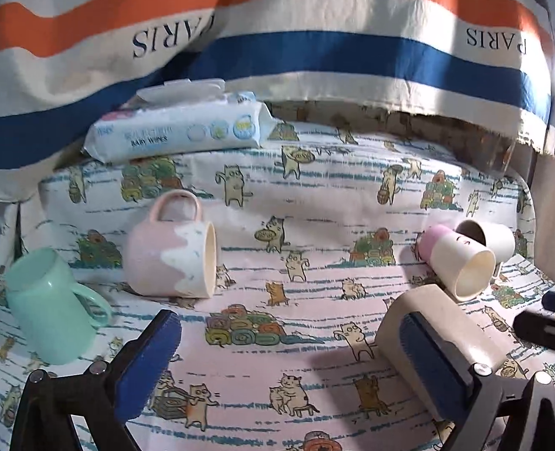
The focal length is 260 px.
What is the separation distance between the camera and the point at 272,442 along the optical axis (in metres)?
0.136

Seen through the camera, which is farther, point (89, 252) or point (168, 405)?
point (89, 252)

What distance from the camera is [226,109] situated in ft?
0.813

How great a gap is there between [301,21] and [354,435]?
429 mm

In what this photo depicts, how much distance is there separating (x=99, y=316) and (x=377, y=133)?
0.470 m

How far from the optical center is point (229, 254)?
33.2 cm

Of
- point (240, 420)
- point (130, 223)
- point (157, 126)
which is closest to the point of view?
point (240, 420)

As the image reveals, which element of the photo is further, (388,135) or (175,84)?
(388,135)

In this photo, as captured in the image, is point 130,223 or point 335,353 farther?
point 130,223

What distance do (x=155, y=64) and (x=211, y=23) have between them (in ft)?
0.303

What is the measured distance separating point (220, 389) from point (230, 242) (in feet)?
0.607

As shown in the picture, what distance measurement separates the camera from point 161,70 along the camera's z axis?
27.5 centimetres

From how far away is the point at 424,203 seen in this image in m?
0.339

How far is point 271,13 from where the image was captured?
238mm

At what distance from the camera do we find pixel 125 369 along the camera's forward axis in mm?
63

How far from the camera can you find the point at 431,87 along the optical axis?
0.976 feet

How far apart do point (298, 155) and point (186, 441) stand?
0.296 m

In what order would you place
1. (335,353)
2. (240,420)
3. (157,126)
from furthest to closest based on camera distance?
(157,126)
(335,353)
(240,420)

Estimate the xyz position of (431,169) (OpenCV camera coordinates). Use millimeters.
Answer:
(219, -83, 318)

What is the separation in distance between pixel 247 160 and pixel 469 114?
0.377 metres

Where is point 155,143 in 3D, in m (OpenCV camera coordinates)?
(-0.128, -0.087, 0.241)

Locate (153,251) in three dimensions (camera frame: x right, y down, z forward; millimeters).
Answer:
(-120, 25, 231)

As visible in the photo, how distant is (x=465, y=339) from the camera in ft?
0.457
